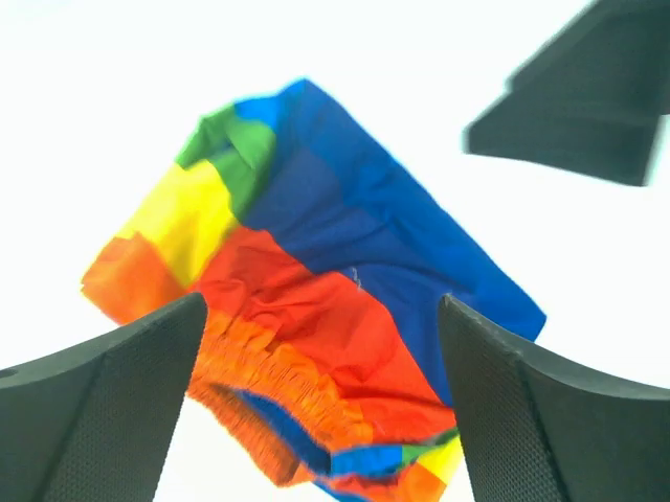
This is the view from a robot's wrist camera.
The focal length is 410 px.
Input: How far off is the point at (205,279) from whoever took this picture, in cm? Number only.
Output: 26.7
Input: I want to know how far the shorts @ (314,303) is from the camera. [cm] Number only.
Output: 29.7
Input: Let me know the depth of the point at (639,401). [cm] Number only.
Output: 5.3
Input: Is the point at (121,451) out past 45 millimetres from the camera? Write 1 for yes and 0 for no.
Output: 1
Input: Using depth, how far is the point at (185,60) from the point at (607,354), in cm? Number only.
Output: 49.0
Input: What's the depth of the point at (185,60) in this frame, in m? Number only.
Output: 0.331
